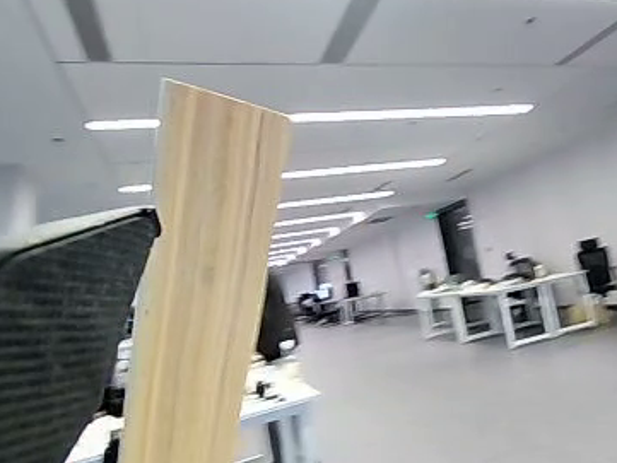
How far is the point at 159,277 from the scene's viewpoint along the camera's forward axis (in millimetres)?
188

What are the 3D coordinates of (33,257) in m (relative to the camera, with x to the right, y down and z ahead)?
(-0.034, 0.003, 0.072)

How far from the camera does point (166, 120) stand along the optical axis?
0.527 feet

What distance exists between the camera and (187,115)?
0.162m

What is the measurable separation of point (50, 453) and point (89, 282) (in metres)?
0.023

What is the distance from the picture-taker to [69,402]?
3.17 inches

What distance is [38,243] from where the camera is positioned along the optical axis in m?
0.074

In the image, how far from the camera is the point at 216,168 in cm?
16.9

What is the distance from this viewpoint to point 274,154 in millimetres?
174

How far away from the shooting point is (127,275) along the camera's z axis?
96 mm

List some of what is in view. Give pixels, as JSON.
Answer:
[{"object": "leg", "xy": [200, 339]}]

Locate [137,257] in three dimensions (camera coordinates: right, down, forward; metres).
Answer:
(-0.030, 0.004, 0.099)
